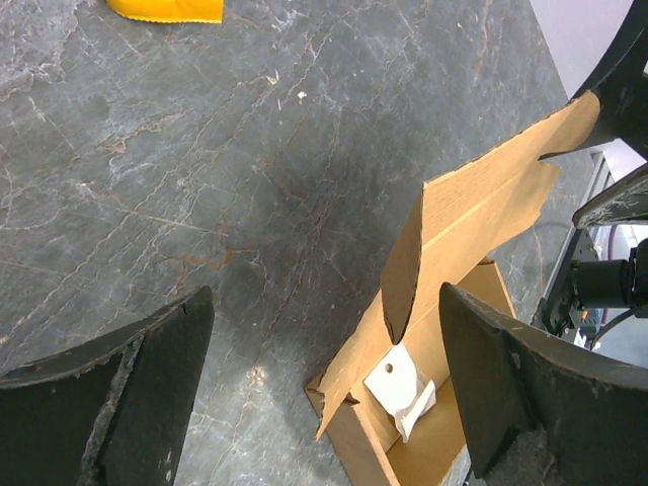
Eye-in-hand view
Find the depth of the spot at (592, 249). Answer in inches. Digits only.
23.2
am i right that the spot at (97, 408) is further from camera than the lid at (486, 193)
No
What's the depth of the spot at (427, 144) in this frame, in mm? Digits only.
380
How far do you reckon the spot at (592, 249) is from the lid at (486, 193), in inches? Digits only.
19.6
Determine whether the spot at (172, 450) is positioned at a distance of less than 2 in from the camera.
No
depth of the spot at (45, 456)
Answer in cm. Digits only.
6.5
